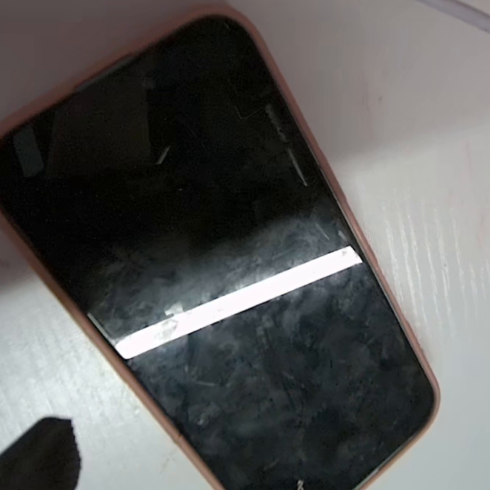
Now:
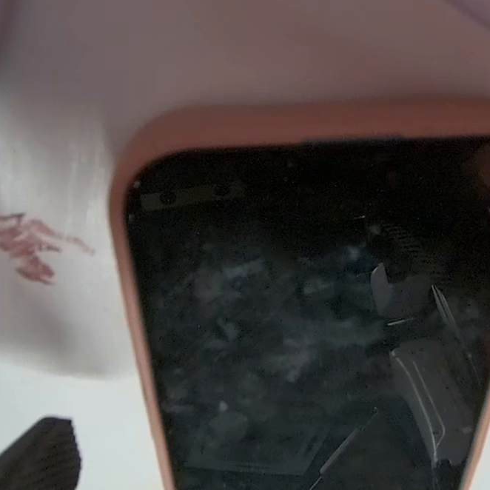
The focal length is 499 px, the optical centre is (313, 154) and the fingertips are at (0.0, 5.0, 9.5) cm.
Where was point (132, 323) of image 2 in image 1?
[65, 303]
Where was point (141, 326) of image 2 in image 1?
[73, 305]
